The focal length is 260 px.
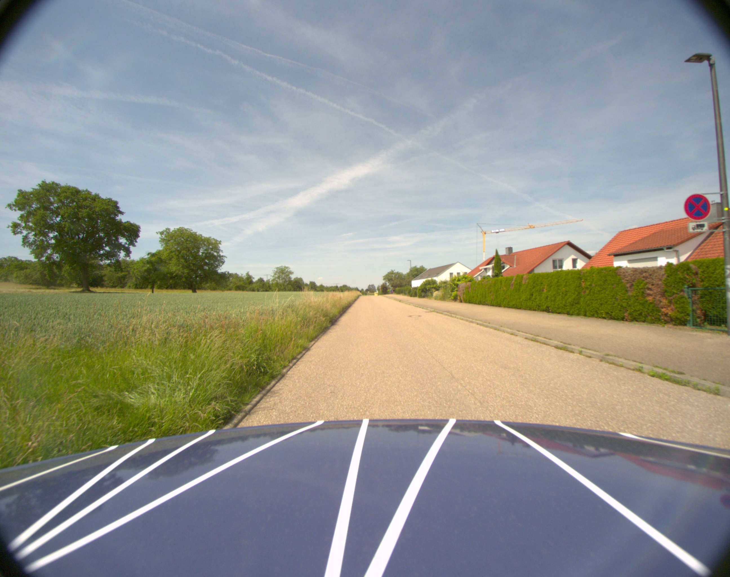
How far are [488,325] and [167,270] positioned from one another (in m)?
64.1

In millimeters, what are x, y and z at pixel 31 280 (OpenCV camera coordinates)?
(-92503, -3079, 70840)

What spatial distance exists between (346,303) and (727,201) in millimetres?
19197

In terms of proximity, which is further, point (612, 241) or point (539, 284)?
point (612, 241)

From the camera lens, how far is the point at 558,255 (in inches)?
1147

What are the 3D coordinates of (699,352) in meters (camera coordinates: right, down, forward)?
(6.68, 1.21, 5.14)

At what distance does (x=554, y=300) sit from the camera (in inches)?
424

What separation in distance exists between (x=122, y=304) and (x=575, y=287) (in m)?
18.8

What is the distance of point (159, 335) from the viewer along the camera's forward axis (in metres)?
4.45

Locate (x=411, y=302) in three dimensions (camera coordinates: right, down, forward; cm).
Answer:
(497, 122, 2829)

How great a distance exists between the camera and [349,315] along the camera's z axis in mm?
16893

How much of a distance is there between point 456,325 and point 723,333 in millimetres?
6730

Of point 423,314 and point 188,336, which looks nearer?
point 188,336

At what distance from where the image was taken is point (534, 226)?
61.6m

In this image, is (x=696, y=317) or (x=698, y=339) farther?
(x=696, y=317)

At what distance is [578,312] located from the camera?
31.7ft

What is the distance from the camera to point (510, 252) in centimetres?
3715

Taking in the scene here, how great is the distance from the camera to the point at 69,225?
43231 mm

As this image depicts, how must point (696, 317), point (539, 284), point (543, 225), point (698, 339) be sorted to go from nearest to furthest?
point (698, 339) < point (696, 317) < point (539, 284) < point (543, 225)

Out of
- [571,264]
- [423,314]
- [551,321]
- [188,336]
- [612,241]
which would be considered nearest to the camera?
[188,336]

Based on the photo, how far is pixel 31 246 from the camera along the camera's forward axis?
44.1 meters

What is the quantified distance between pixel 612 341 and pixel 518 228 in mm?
65806

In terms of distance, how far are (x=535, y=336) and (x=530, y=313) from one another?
5.64 meters
